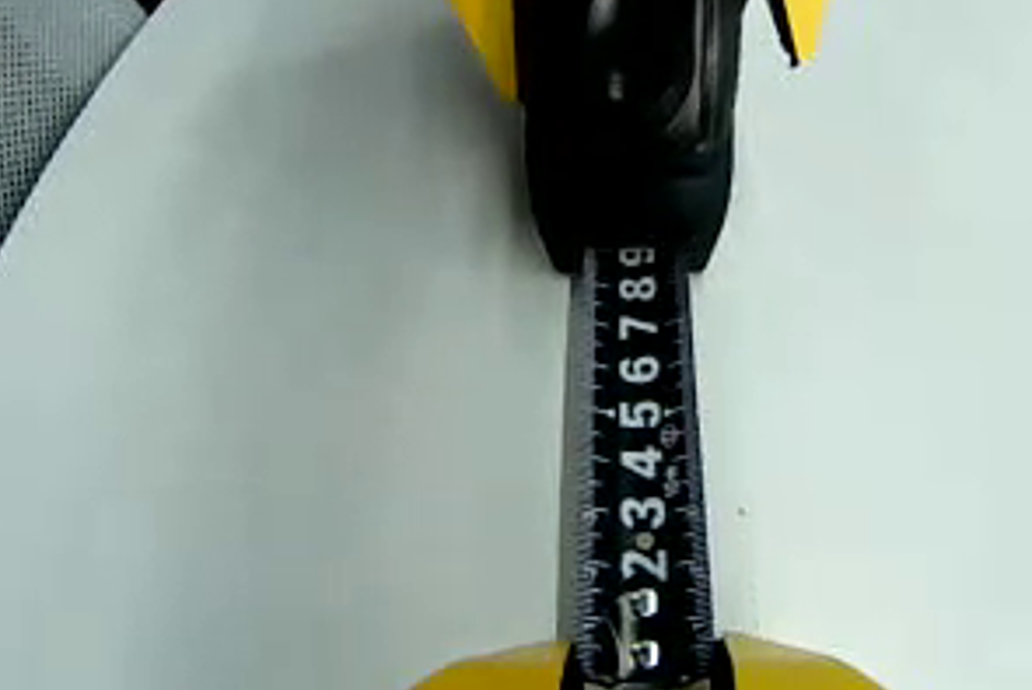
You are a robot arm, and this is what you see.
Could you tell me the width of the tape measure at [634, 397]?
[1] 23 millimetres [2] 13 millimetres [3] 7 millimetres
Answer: [1] 23 millimetres
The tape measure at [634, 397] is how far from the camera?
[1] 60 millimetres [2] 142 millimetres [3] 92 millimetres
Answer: [2] 142 millimetres
